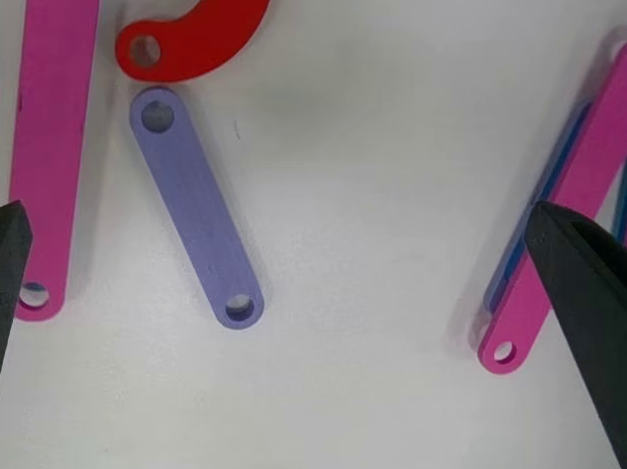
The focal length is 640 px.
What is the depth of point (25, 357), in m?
0.220
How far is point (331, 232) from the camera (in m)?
0.226
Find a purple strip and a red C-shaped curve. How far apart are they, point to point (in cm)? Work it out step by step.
Purple strip: at (163, 129), depth ≈ 20.2 cm
Red C-shaped curve: at (203, 38), depth ≈ 19.2 cm
Gap across the image ≈ 2.9 cm
Depth gap = 20.2 - 19.2 = 1.0 cm
Total distance = √(gap across the image² + depth gap²) = √(2.9² + 1.0²) = 3.1 cm
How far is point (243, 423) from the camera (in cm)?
24.3
